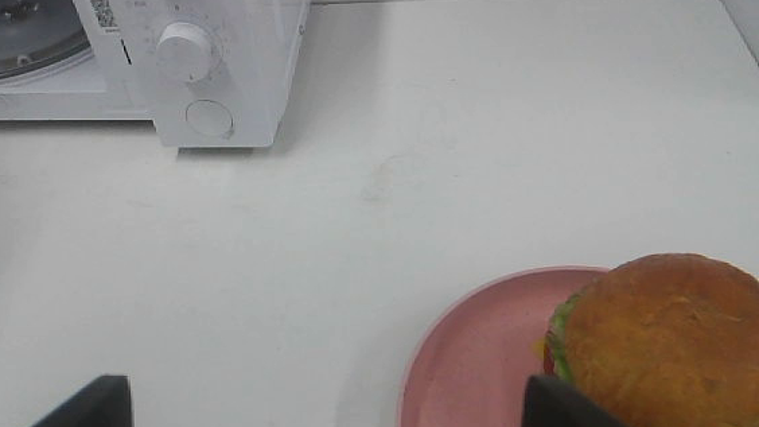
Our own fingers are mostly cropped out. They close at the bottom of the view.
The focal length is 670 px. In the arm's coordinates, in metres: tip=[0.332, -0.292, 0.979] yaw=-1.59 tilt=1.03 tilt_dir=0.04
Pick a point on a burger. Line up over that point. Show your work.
Burger: pixel (664, 352)
Where the gripper would land: below the image
Offset right in the image ~ 0.117 m
Offset up in the image ~ 0.073 m
Image right, in the arm's axes = (cos(yaw), sin(yaw)) = (cos(-1.59), sin(-1.59)) = (-0.019, -1.000)
Image up, in the arm's axes = (-sin(yaw), cos(yaw)) = (1.000, -0.019)
Move = offset right * image right + offset up * image up = 0.117 * (-0.019, -1.000) + 0.073 * (1.000, -0.019) = (0.071, -0.118) m
Goal = tip + move = (0.332, -0.292) + (0.071, -0.118) = (0.403, -0.410) m
Length of the move = sqrt(0.071**2 + (-0.118)**2) = 0.138 m
Lined up to begin with (within 0.02 m)? 0.138 >= 0.02, so no
